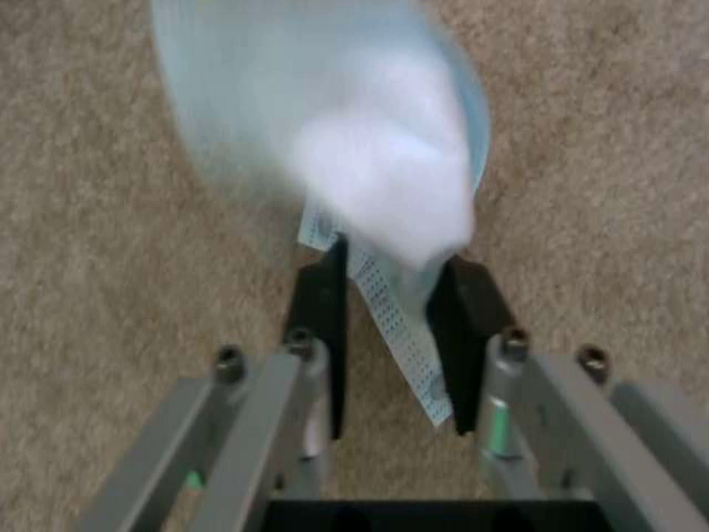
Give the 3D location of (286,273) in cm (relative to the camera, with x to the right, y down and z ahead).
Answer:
(-2.7, 0.3, 13.7)

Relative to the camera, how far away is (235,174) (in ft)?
0.47

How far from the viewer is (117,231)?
0.15 meters

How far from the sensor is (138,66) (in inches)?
5.97

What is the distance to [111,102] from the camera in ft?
0.50

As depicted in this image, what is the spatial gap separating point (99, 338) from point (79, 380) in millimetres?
16

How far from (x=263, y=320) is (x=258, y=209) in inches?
1.28

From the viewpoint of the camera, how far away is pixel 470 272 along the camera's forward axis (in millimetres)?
100

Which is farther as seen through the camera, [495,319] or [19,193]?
[19,193]

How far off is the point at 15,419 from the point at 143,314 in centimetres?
6.8

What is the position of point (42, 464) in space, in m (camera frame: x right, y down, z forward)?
(-0.134, 0.064, 0.151)

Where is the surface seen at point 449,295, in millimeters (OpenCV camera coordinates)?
(26, 6, 99)

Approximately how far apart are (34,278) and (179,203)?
70 mm

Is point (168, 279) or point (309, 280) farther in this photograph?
point (168, 279)

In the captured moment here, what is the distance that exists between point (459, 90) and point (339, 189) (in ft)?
0.14

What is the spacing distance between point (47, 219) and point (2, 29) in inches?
2.81

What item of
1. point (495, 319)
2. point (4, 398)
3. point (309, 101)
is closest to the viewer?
point (495, 319)

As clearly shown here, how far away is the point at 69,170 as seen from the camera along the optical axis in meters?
0.15

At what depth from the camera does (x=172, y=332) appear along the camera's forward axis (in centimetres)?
14.3

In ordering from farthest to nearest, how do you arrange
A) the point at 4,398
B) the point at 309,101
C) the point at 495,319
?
the point at 4,398 > the point at 309,101 > the point at 495,319

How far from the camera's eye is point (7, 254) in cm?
15.3

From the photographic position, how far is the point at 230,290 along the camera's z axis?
0.14m

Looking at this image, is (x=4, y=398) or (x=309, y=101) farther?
(x=4, y=398)
